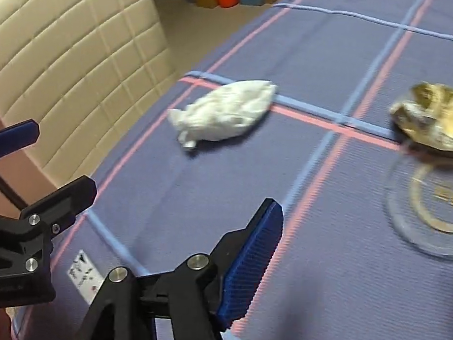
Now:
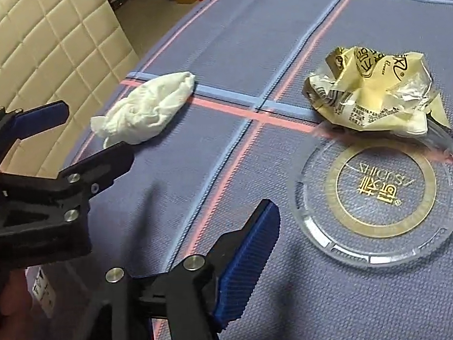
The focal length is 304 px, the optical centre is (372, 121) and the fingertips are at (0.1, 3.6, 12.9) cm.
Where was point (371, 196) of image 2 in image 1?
[445, 202]
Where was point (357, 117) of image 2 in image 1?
[440, 139]
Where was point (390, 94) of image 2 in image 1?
out of view
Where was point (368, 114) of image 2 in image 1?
[447, 138]
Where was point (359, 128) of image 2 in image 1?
[441, 148]
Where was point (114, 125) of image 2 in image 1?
[198, 120]
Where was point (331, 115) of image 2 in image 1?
[419, 136]
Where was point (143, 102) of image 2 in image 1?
[227, 103]
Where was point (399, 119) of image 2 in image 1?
out of view
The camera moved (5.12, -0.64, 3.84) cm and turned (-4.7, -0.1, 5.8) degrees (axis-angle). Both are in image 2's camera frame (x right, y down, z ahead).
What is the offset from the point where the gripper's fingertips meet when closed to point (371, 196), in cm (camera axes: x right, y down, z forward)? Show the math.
In image 1: (445, 202)
Lens distortion: small
Without the rotation = (445, 202) rotated by (4.7, 0.1, -5.8) degrees = (451, 168)
Disparity in x = 451 - 371 = 80 px
Pixels from centre = 451 - 372 = 79 px
Depth = (focal length × move right - pixels from centre × move ahead) / disparity = (304 × 5.12 - 79 × 3.84) / 80 = (1556.48 - 303.36) / 80 = 1253.12 / 80 = 15.7 cm
Right of the camera = (x - centre x) × depth / focal length = (371 - 372) × 15.7 / 304 = -0.1 cm
Down from the camera = (y - centre y) × depth / focal length = (196 - 121) × 15.7 / 304 = 3.9 cm
Offset = (right, down, depth) - fingertips = (-0.1, 3.9, 15.7) - (0.1, 3.6, 12.9) = (-0.2, 0.3, 2.8) cm
If I closed now, would that point be between the fingertips? no
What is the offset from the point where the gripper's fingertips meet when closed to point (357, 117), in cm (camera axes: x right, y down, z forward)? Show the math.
In image 1: (440, 139)
Lens distortion: small
Without the rotation = (440, 139) rotated by (4.7, 0.1, -5.8) degrees = (441, 107)
Disparity in x = 441 - 357 = 84 px
Pixels from centre = 441 - 372 = 69 px
Depth = (focal length × move right - pixels from centre × move ahead) / disparity = (304 × 5.12 - 69 × 3.84) / 84 = (1556.48 - 264.96) / 84 = 1291.52 / 84 = 15.4 cm
Right of the camera = (x - centre x) × depth / focal length = (357 - 372) × 15.4 / 304 = -0.8 cm
Down from the camera = (y - centre y) × depth / focal length = (117 - 121) × 15.4 / 304 = -0.2 cm
Offset = (right, down, depth) - fingertips = (-0.8, -0.2, 15.4) - (0.1, 3.6, 12.9) = (-0.9, -3.8, 2.5) cm
If I closed now, would that point be between the fingertips? no
